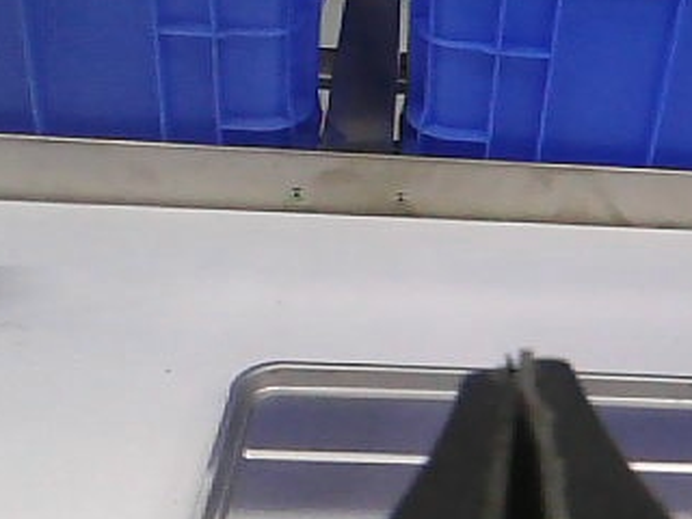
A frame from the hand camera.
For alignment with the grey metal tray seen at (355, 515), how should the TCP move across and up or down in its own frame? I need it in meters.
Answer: In the gripper frame, pointing the fingers straight at the grey metal tray seen at (355, 515) calls for a shift of 0.055 m to the left and 0.180 m down.
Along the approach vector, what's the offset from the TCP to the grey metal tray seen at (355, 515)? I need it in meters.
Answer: Counting only the direction the gripper points, the grey metal tray seen at (355, 515) is ahead of the jaw tips by 0.209 m.
